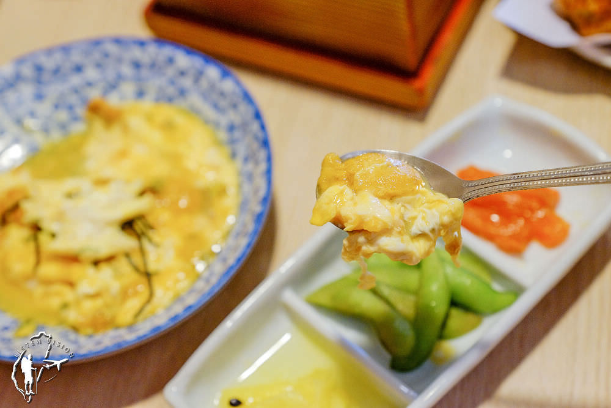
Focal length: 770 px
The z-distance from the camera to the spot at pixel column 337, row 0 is 37 centimeters.
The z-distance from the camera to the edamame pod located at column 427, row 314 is 32 centimeters.
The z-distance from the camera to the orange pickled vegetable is 36 centimeters.
